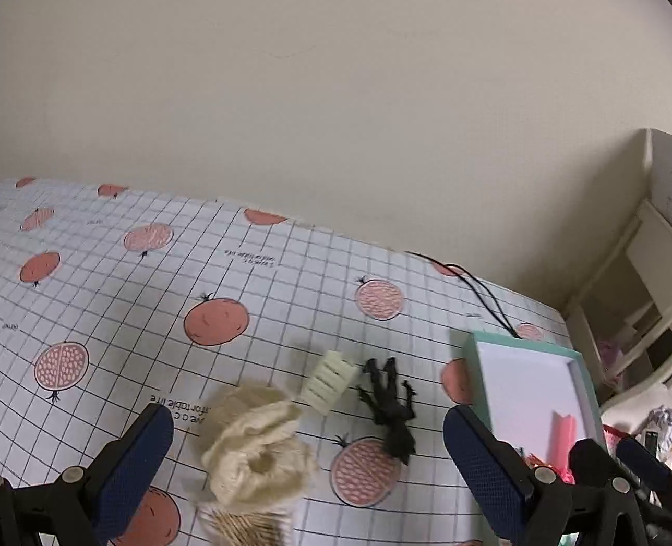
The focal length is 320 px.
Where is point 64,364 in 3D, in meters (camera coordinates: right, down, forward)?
(-0.276, 0.084, 0.231)

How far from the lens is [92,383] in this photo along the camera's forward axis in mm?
230

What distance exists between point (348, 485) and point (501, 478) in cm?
21.1

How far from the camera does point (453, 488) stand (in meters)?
0.244

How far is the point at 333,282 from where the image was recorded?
404 mm

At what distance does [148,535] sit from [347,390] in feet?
0.755

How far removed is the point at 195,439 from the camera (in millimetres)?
227

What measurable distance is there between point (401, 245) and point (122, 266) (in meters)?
0.447

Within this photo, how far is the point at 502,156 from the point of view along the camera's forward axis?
0.433 metres

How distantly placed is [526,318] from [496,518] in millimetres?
478

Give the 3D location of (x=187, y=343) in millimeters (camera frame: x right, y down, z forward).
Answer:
(-149, 69, 292)

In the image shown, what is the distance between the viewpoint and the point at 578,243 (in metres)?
0.489

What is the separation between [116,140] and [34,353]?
17.09 inches

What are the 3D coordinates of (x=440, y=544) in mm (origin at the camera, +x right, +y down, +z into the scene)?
(104, 237, 201)

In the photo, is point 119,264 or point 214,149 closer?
point 119,264

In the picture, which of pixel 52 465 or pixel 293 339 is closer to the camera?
pixel 52 465

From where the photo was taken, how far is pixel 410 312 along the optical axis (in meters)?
0.399

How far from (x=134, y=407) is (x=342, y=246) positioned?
0.336m

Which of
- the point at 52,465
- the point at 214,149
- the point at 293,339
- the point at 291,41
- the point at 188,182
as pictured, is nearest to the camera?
the point at 52,465

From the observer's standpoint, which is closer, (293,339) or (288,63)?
(293,339)

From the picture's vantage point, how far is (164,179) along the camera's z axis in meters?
0.526

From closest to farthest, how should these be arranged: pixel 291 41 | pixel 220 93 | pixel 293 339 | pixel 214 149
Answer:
pixel 293 339 < pixel 291 41 < pixel 220 93 < pixel 214 149

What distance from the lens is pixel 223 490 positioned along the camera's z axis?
0.567 feet
